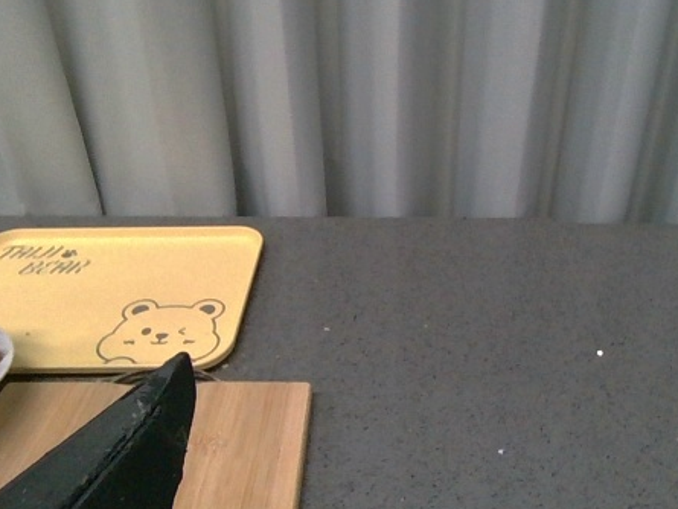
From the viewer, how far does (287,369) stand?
0.51 meters

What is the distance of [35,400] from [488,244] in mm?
460

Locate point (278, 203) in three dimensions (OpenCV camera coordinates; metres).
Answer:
(-0.074, -0.063, 0.752)

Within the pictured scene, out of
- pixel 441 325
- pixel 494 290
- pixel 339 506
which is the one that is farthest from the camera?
pixel 494 290

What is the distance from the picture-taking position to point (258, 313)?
583 millimetres

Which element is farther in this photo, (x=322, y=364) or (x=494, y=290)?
(x=494, y=290)

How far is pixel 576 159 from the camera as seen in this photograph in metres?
0.71

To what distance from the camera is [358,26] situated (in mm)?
650

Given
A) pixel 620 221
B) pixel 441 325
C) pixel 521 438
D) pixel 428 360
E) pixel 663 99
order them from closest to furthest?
pixel 521 438 → pixel 428 360 → pixel 441 325 → pixel 663 99 → pixel 620 221

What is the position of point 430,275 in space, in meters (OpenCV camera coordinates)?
(0.095, 0.021, 0.627)

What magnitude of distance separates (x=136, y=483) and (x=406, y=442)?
0.38 meters

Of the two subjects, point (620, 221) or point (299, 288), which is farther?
point (620, 221)

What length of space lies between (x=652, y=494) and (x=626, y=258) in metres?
0.31

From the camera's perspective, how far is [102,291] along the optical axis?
2.037 ft

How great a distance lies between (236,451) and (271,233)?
33.7 centimetres

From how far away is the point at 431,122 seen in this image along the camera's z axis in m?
0.71

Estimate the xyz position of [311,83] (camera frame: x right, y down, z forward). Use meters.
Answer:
(-0.030, -0.192, 0.678)

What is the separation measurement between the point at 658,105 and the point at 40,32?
68.3cm

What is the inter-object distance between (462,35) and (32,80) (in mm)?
466

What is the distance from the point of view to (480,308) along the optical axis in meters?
0.57

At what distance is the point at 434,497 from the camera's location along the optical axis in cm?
40.1

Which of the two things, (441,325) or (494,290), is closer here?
(441,325)

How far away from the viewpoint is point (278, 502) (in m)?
0.38
